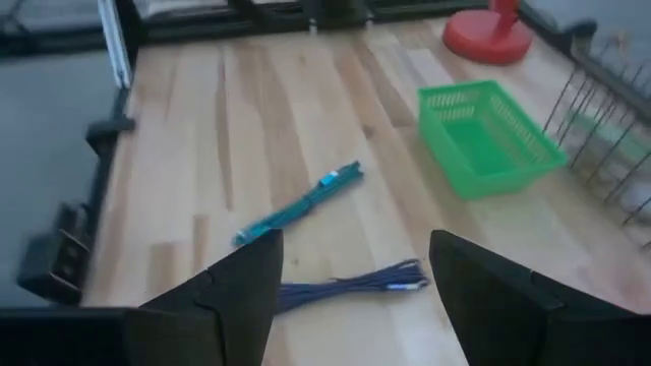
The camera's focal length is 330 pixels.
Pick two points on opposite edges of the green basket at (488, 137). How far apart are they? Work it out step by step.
Physical size ~ 11.7 cm
Edge pixels: (437, 160), (521, 109)
Size in pixels = sqrt((521 - 437)**2 + (160 - 109)**2) = 98 px
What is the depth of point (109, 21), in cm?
49.4
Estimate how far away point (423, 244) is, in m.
0.35
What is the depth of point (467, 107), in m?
0.45
